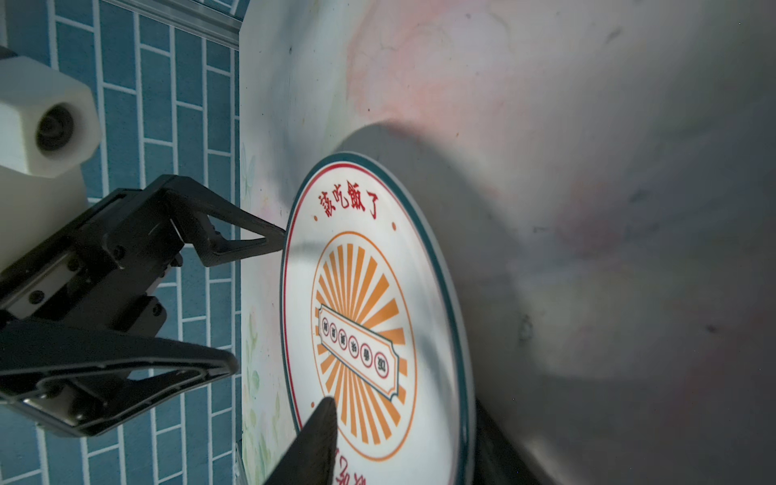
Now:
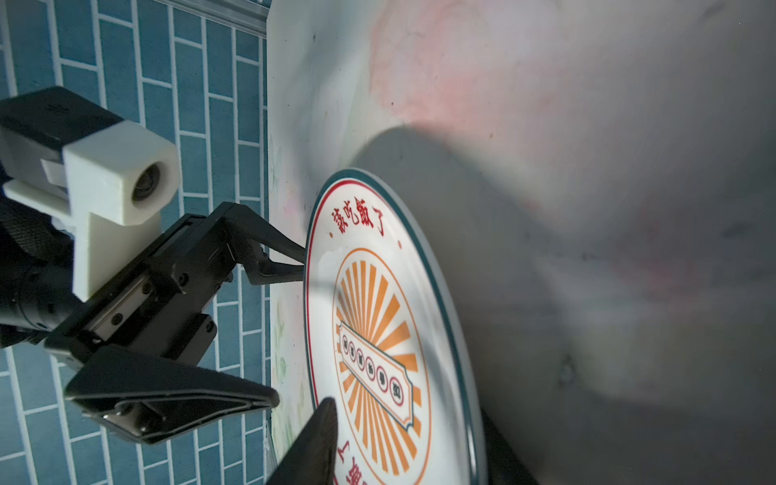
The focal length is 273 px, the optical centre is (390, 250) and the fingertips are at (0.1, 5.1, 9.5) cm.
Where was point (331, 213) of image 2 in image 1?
[318, 196]
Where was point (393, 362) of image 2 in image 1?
[379, 338]
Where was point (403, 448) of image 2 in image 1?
[386, 417]
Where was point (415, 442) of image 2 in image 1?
[398, 410]
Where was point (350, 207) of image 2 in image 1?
[340, 190]
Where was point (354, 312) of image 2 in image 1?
[337, 294]
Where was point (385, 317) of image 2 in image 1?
[373, 296]
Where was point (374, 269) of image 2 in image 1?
[362, 251]
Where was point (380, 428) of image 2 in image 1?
[361, 403]
